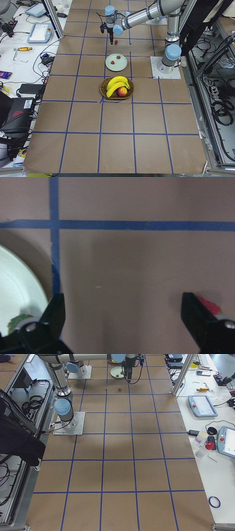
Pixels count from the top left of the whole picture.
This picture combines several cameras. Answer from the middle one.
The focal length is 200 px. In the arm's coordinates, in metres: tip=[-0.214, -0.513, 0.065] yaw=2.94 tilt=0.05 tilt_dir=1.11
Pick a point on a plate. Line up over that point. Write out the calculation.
Plate: at (5, 274)
Going straight down, the gripper lands at: (120, 271)
Gap right in the image ≈ -0.129 m
Gap up in the image ≈ 0.001 m
Image right, in the arm's axes = (cos(yaw), sin(yaw)) = (cos(2.94), sin(2.94)) = (-0.980, 0.200)
Image up, in the arm's axes = (-sin(yaw), cos(yaw)) = (-0.200, -0.980)
Move = gap right * image right + gap up * image up = -0.129 * (-0.980, 0.200) + 0.001 * (-0.200, -0.980) = (0.126, -0.027) m
Goal = tip + move = (-0.214, -0.513) + (0.126, -0.027) = (-0.088, -0.540) m
Distance to move = sqrt(0.126^2 + (-0.027)^2) = 0.129 m
Already lined up (within 0.02 m)? 0.129 >= 0.02, so no
